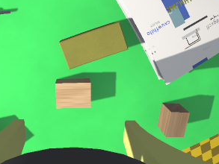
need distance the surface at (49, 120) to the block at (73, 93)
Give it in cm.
Roughly 4.7 cm
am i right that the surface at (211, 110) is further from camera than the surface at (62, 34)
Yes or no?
Yes
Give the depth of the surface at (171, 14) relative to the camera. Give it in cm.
Roughly 19.9 cm
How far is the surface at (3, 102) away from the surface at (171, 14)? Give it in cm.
Roughly 18.9 cm
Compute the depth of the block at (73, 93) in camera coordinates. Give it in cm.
Roughly 20.9 cm
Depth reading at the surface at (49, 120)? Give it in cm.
Roughly 23.0 cm
